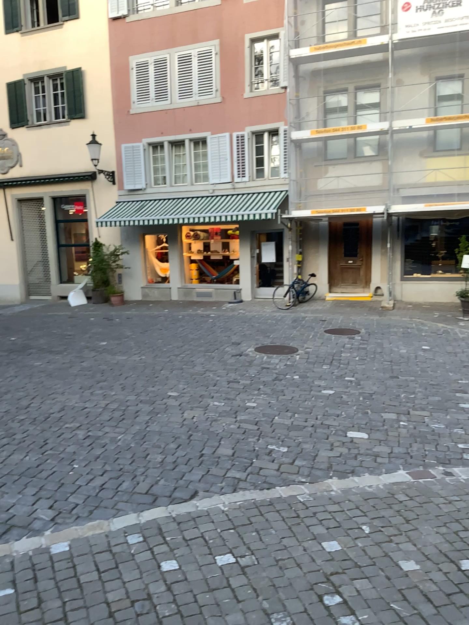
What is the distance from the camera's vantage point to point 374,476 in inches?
166

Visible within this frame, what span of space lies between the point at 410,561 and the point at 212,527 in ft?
4.11

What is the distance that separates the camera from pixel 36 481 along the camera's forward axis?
4.16m

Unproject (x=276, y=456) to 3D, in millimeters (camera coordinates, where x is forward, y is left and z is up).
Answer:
(4625, -377, -1339)

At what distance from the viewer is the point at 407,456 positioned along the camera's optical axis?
458 cm

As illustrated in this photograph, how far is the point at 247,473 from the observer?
4301mm

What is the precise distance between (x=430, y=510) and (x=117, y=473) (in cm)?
242

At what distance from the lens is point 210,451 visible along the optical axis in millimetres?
4719

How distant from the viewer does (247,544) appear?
129 inches

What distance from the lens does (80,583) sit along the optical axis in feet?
9.61

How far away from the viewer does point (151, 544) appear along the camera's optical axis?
330cm

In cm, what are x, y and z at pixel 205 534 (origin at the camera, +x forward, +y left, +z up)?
(340, 18, -149)

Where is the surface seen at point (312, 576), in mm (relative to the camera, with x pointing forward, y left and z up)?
(2932, -445, -1521)

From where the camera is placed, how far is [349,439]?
497 cm
